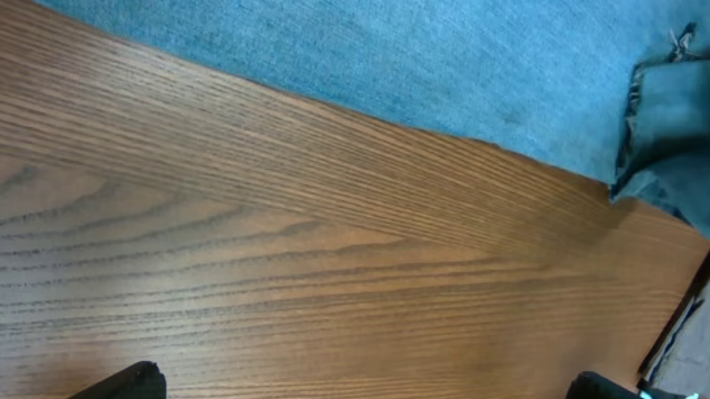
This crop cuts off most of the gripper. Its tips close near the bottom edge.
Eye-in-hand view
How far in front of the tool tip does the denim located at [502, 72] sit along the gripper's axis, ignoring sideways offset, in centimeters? 23.4 cm
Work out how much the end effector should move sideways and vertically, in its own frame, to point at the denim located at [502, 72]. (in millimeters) right: 90 mm, up: 46 mm
